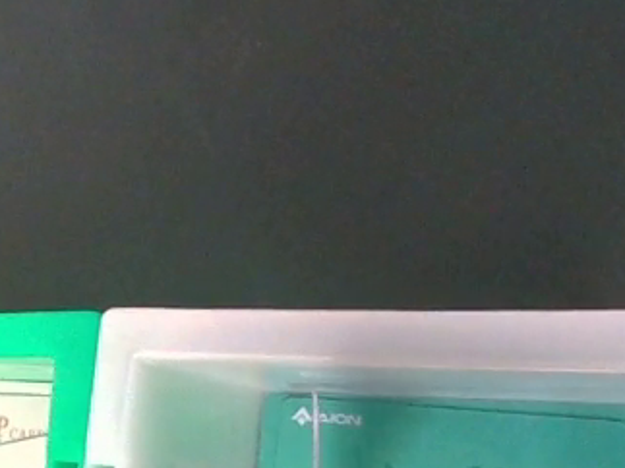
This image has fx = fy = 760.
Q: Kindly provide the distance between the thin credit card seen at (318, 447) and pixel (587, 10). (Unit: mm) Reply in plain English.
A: Somewhere around 144 mm.
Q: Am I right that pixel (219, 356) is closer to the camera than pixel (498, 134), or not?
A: yes
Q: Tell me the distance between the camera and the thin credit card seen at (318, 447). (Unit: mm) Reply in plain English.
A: It's 193 mm away.
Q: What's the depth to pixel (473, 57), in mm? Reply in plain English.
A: It's 231 mm away.
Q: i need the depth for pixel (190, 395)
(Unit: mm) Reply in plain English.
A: It's about 163 mm away.
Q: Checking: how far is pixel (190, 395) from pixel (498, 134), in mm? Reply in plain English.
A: Close to 117 mm.
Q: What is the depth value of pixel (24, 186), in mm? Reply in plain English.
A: Its depth is about 278 mm.
